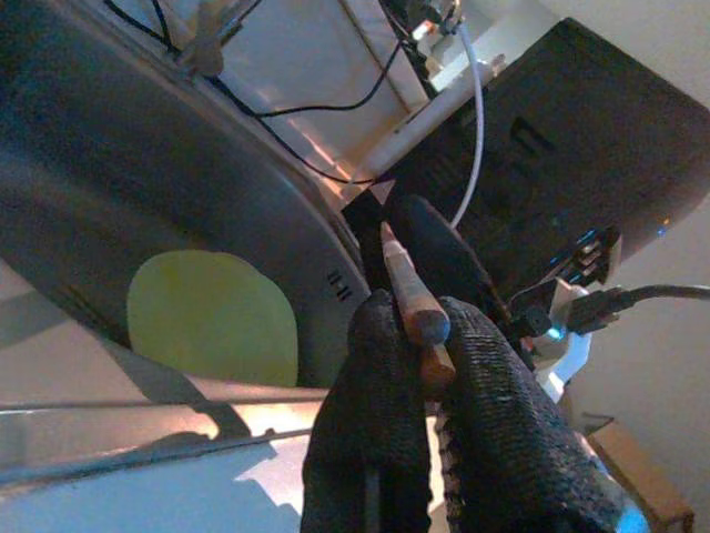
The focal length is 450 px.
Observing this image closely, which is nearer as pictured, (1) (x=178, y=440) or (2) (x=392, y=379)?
(2) (x=392, y=379)

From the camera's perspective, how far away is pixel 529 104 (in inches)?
20.83

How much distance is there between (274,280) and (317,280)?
0.190ft

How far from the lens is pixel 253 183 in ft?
1.838

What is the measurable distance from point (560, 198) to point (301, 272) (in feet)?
1.066

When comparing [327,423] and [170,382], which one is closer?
[327,423]

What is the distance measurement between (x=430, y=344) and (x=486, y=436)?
20 millimetres

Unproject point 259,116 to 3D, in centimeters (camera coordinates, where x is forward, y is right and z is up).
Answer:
(55.3, -12.0, 18.6)

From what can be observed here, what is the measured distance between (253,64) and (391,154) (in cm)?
21.6

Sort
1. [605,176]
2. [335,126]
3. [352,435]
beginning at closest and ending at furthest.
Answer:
[352,435], [605,176], [335,126]

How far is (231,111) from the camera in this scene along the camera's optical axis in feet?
1.722

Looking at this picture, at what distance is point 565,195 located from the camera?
505 millimetres

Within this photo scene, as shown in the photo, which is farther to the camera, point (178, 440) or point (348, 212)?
point (348, 212)

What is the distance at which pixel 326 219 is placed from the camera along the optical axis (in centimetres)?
59.8

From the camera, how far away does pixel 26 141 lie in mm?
408

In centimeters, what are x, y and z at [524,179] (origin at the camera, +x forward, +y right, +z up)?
(52.7, 19.8, 10.3)

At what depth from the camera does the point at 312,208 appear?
0.585 meters

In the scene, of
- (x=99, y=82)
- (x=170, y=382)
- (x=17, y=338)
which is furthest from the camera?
(x=99, y=82)

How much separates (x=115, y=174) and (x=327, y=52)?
278mm

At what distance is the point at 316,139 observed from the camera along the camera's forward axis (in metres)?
0.627

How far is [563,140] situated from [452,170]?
0.446 ft

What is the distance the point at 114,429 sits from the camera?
0.141m

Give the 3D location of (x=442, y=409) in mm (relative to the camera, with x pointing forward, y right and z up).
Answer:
(73, 14, -23)
